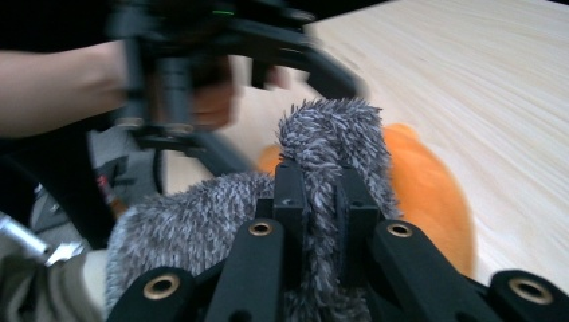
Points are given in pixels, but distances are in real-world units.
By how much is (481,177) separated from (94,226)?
1.739ft

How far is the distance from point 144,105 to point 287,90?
0.853 feet

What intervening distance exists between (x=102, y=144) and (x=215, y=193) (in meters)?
1.81

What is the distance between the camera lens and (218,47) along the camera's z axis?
173mm

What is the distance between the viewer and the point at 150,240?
88 millimetres

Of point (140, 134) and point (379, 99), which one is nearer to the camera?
point (140, 134)

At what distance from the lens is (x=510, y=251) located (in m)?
0.19

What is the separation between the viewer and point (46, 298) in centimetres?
30.5

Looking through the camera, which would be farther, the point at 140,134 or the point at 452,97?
the point at 452,97

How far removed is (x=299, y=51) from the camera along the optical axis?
16.5cm

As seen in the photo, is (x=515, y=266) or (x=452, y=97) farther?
(x=452, y=97)

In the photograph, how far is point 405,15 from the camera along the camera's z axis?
0.50 m

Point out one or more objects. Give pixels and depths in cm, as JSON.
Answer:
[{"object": "grey sock", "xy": [329, 134], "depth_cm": 11.0}]

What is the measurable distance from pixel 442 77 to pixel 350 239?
34.1cm

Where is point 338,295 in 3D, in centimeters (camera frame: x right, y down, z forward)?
(1.5, 3.8, 8.1)

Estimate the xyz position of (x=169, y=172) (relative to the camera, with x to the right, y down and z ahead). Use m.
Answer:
(-0.118, 0.012, 0.300)

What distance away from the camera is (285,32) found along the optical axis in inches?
6.60

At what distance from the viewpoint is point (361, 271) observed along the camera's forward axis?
77 mm
